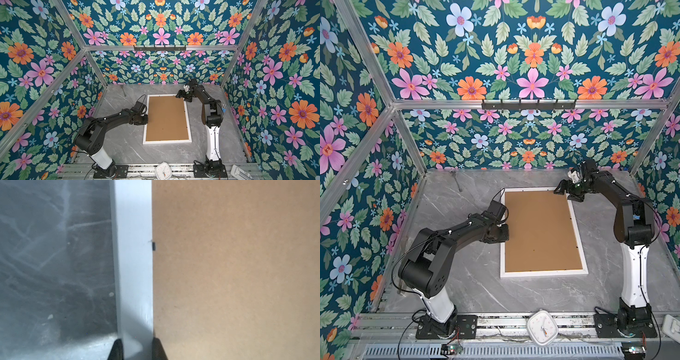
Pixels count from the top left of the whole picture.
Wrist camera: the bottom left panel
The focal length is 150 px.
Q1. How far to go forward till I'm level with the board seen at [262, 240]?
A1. 0.032 m forward.

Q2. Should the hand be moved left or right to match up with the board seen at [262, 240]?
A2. Right.

